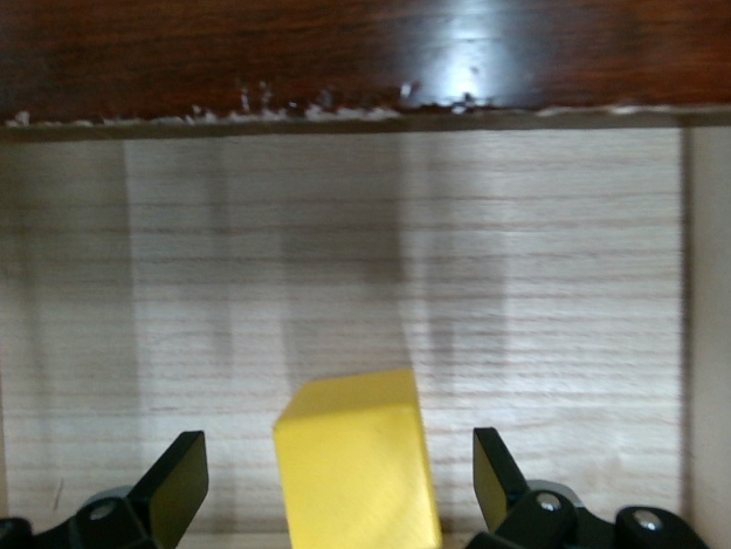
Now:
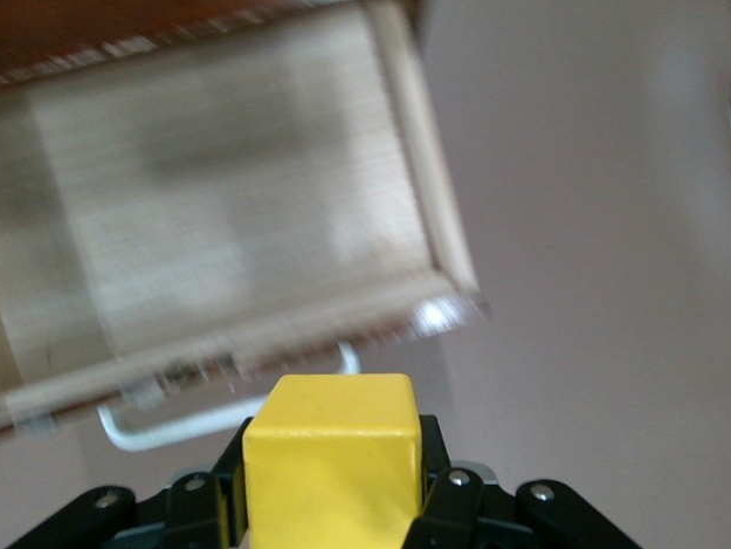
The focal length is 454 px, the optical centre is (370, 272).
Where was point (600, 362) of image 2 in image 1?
out of view
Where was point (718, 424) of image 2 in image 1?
out of view
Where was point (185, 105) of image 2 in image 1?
[349, 175]
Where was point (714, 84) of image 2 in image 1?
out of view
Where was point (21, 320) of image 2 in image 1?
[31, 435]
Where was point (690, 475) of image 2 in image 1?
out of view
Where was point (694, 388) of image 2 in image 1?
out of view
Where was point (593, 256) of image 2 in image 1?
out of view
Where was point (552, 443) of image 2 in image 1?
out of view
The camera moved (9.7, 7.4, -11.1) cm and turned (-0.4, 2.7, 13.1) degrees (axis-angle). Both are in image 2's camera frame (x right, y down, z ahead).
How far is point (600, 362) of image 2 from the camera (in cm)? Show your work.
In image 1: out of view, so can't triangulate
Depth by eye ≈ 41.2 cm
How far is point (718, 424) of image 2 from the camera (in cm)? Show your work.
In image 1: out of view, so can't triangulate
Depth by eye ≈ 41.0 cm
